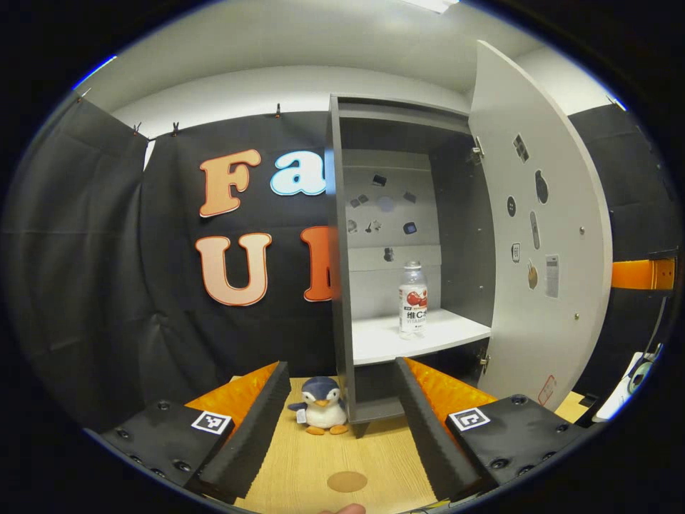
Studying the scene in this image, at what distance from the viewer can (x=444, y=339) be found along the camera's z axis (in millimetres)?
429

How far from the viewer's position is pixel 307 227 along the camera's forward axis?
83.3cm

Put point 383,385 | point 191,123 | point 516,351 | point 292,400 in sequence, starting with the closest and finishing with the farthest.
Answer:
1. point 516,351
2. point 383,385
3. point 292,400
4. point 191,123

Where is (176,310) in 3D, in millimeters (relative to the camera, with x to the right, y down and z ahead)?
(-703, 255, 758)

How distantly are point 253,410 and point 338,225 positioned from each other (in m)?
0.33

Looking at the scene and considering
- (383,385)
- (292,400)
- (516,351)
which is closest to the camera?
(516,351)

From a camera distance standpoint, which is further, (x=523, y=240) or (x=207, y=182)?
(x=207, y=182)

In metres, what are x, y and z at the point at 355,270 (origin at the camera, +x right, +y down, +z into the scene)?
(0.039, 0.047, 0.674)

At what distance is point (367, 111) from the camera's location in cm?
40.6

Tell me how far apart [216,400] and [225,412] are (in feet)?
0.04

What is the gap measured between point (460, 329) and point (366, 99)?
2.110 ft

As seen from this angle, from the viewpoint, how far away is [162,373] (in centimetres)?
60.1

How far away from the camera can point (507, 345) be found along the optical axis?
1.212 feet

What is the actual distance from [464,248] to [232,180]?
891mm

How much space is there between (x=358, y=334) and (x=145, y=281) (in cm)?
84.8

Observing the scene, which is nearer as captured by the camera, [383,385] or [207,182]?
[383,385]

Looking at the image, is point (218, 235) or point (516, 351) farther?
point (218, 235)

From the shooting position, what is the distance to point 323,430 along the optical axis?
46.6cm

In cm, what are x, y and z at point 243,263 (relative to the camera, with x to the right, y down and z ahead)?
(-37.2, 2.5, 80.2)

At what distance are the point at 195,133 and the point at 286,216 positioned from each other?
0.70 meters

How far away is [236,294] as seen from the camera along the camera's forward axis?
0.80 metres

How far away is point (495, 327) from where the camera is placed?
1.380 ft

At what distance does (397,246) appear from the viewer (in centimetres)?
69.5
